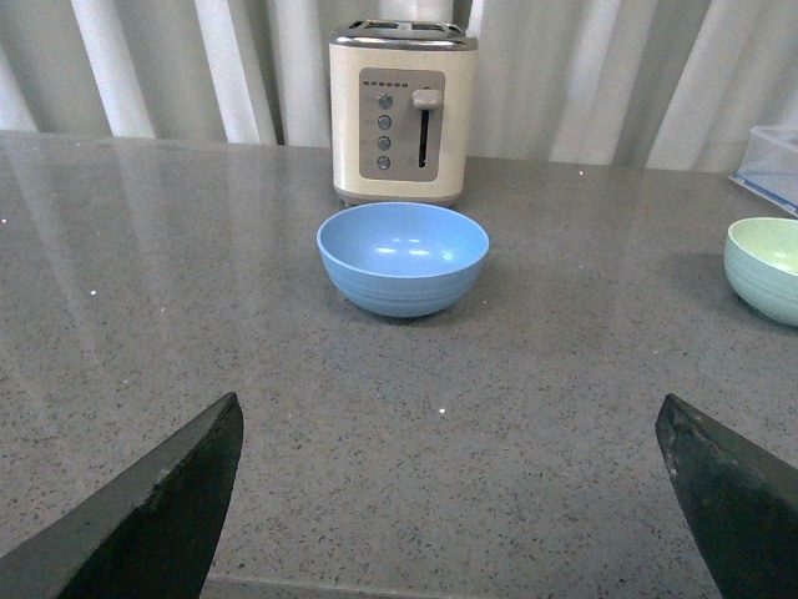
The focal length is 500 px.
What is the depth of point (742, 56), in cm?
69.0
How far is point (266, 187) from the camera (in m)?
0.630
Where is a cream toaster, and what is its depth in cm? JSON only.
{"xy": [400, 74], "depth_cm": 48.0}
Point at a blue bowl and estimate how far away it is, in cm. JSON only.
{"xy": [400, 258], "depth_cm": 44.5}
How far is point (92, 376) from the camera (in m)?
0.320
